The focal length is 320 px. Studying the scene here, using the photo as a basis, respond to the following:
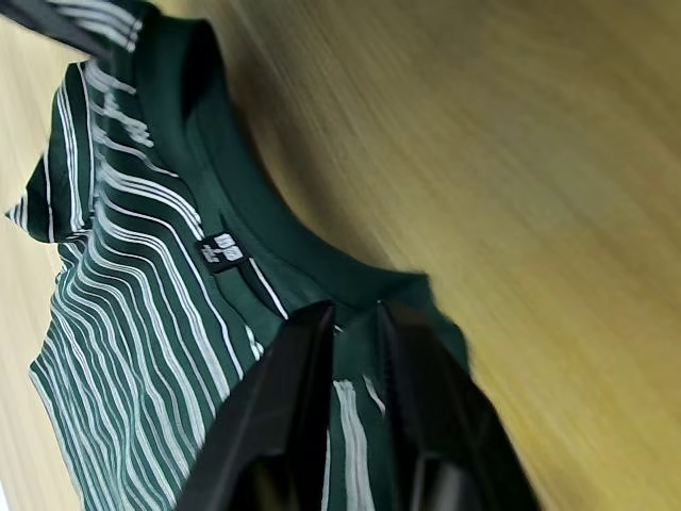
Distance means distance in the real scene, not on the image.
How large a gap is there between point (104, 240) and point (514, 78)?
0.769 feet

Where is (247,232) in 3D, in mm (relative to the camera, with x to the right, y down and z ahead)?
(-47, -21, 152)

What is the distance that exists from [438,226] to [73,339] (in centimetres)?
27.3

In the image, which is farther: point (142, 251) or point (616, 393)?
point (142, 251)

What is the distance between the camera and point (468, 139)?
0.106 m

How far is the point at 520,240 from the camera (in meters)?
0.099

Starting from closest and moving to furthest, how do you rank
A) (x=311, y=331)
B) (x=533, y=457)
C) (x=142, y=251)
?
(x=311, y=331)
(x=533, y=457)
(x=142, y=251)

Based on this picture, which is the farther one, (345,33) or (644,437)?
(345,33)

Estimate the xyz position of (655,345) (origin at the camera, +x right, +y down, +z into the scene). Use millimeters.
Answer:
(82, 18, 84)

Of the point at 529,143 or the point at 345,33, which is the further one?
the point at 345,33

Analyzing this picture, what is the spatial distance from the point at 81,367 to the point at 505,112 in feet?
1.005

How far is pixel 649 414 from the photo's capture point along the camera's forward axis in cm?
8.6

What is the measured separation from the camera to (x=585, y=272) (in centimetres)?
9.1

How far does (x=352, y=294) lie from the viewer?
114mm

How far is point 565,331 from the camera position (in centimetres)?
9.5

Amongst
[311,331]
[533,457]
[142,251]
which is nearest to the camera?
[311,331]

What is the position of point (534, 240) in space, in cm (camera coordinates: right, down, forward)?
(5.7, -1.1, 9.7)

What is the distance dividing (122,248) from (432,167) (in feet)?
0.627

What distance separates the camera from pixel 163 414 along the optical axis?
19.3 centimetres

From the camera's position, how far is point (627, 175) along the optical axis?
86mm

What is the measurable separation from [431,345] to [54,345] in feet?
1.047

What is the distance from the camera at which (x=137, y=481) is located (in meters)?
0.209

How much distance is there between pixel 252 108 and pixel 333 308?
0.121 metres
